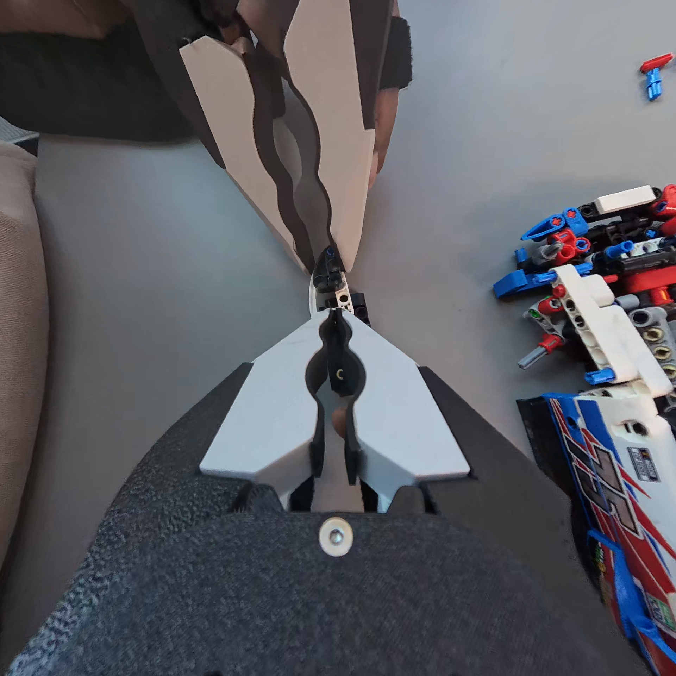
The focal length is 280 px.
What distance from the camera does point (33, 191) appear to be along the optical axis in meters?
0.196

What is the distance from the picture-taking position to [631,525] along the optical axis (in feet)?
0.371

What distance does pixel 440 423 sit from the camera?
75 mm

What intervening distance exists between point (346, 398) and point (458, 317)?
0.259 feet

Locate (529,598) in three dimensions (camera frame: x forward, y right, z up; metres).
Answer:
(0.043, 0.029, -0.039)

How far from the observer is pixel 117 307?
0.183m

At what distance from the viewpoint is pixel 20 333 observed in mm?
163

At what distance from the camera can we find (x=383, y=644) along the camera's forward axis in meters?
0.039

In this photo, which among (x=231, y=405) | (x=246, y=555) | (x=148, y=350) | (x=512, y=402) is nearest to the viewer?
(x=246, y=555)

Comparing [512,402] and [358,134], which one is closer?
[358,134]

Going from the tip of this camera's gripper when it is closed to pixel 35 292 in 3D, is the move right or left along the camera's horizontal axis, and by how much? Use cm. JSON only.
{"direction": "left", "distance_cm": 18.4}

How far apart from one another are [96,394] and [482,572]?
218mm

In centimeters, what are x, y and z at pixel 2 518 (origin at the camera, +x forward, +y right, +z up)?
(15.0, -17.7, -9.5)

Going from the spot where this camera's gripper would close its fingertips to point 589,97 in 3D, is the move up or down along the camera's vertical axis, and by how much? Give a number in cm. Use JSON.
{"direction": "up", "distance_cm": 13.2}

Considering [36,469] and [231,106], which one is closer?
[231,106]

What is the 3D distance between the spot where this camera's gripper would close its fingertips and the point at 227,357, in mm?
75

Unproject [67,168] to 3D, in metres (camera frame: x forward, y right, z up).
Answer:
(0.201, -0.192, 0.120)

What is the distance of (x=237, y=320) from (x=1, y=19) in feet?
0.785

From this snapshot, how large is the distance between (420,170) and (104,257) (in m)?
0.214

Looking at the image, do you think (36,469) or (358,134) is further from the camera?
(36,469)

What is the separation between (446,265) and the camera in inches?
6.60

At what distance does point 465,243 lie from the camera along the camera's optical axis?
0.168 metres

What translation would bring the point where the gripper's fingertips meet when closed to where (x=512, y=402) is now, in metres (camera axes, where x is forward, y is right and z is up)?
(0.002, 0.095, -0.050)

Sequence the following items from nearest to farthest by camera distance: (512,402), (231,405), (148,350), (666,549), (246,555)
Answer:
(246,555) < (231,405) < (666,549) < (512,402) < (148,350)

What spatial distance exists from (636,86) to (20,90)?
1.292ft

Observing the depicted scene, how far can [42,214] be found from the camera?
0.197 metres
